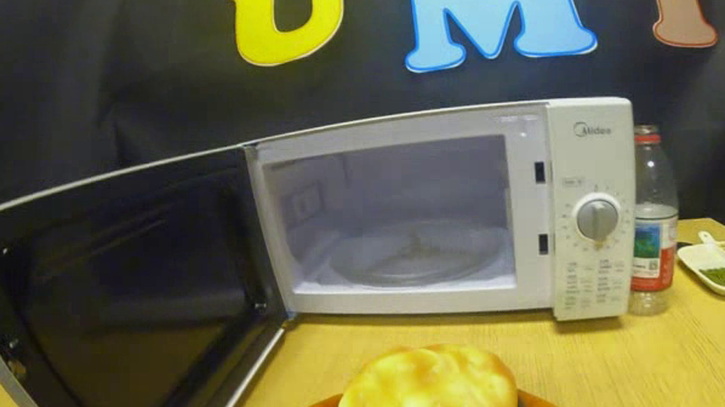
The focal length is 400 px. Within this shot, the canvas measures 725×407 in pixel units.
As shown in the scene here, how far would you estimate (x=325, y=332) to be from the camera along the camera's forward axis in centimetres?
43.2

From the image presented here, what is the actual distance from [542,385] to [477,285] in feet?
0.50

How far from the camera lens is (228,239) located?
0.39 metres

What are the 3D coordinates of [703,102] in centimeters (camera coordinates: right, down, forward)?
(58.1, -23.2, 48.8)

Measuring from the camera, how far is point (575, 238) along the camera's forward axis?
31.4cm

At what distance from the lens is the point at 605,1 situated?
0.52 m

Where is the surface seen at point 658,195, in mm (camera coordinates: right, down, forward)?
(277, -17, 301)

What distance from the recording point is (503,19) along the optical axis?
1.964 ft

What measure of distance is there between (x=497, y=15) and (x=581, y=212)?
49.7 cm

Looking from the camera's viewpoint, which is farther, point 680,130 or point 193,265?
point 680,130

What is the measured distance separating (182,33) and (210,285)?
0.84 metres

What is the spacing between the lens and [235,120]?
0.84 m

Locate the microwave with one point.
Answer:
(421, 210)

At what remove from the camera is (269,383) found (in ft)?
1.12

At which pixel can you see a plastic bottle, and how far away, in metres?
(654, 222), 0.304 metres

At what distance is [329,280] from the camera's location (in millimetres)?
466

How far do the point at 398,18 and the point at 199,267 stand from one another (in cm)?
60.7

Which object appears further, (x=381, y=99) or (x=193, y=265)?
(x=381, y=99)

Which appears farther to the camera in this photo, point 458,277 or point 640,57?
point 640,57
